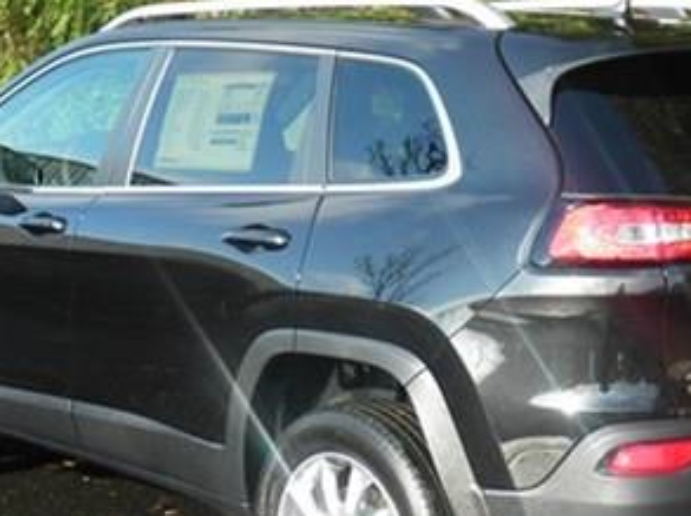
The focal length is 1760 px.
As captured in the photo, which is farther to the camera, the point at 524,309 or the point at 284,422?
the point at 284,422

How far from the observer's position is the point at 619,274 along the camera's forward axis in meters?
4.15

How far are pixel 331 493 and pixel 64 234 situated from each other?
140 cm

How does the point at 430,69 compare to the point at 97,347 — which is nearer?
the point at 430,69

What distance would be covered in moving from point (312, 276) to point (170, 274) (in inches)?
24.6

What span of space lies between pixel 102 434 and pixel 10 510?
0.98 meters

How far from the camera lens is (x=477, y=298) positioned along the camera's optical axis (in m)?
4.32

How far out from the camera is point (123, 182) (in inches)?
217

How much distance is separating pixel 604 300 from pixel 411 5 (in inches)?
54.2

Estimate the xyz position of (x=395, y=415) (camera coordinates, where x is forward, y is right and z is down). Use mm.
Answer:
(4654, 131, 419)

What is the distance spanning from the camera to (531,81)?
445 centimetres

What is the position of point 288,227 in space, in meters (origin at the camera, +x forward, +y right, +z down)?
(4.88, -0.16, -0.08)

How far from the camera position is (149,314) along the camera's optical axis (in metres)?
5.32

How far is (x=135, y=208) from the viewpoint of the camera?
540 centimetres

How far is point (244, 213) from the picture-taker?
503 cm

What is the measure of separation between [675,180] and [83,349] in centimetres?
216

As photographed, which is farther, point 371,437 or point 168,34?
point 168,34

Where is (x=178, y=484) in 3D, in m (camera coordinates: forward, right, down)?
(5.36, -0.51, 0.69)

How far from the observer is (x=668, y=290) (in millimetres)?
4154

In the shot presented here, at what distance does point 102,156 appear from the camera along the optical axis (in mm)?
5641

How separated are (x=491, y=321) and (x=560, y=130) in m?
0.50
